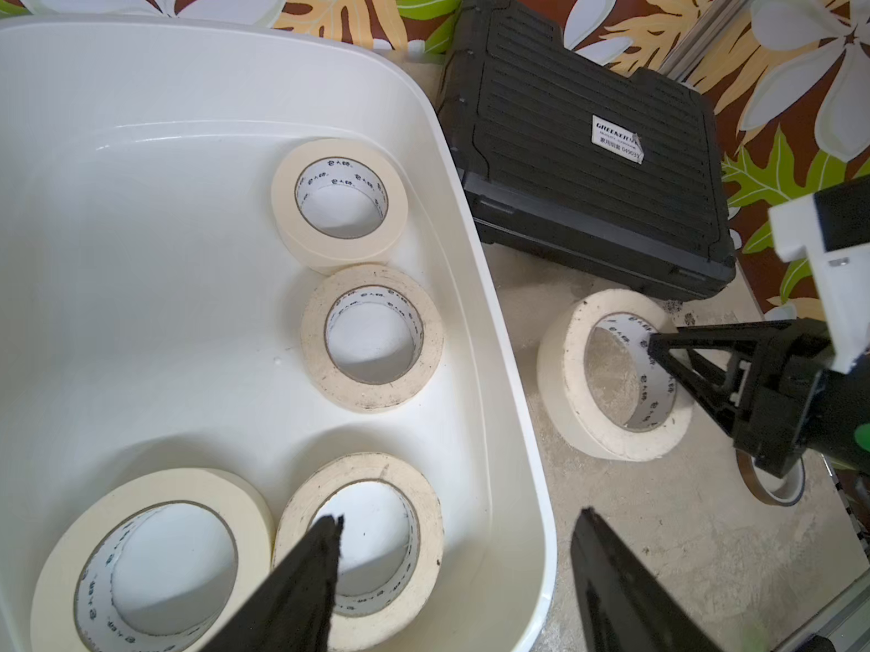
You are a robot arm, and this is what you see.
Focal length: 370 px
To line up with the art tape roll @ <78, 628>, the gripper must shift left.
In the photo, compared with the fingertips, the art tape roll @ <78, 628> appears lower.
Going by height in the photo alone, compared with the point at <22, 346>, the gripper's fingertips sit lower.
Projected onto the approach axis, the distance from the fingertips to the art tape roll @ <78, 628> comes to 5.0 centimetres.
